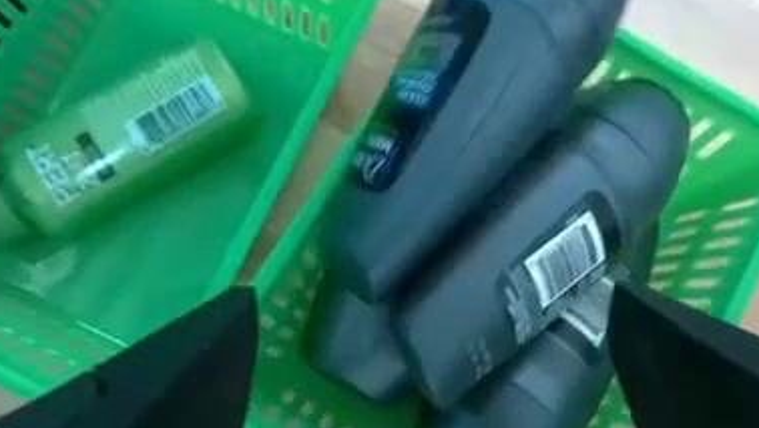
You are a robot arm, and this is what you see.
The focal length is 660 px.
I need the offset from my fingertips to the green bottle at column 119, row 133 along my own left/right, up/down and forward/back axes. I need it in millimetres. Use signs: + is right and up and forward. -> -95, 6, 106
